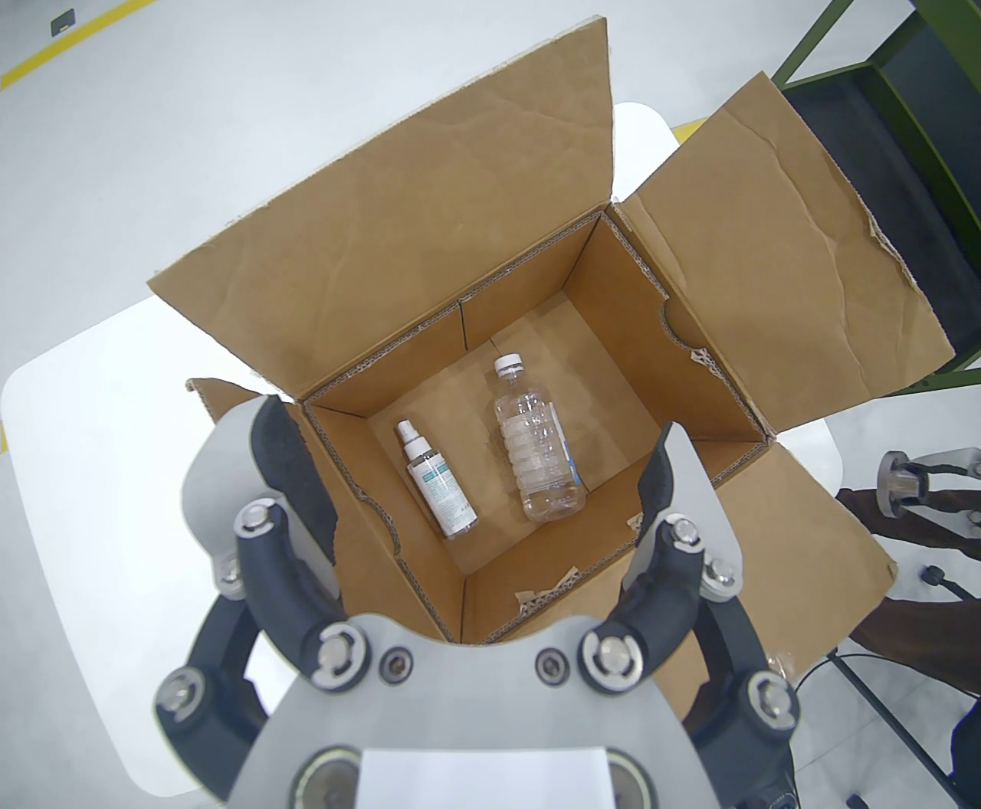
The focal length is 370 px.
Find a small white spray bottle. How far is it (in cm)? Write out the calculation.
Pixel: (435, 479)
Edges: (401, 421), (464, 532)
Apparent size = √((464 - 401)² + (532 - 421)²) = 128 px
Physical size ≈ 13.8 cm
Depth = focal length × physical size / apparent size = 370 × 13.8 / 128 = 39.9 cm
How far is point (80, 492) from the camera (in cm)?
42.1
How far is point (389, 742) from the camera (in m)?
0.049
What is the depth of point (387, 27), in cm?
117.1
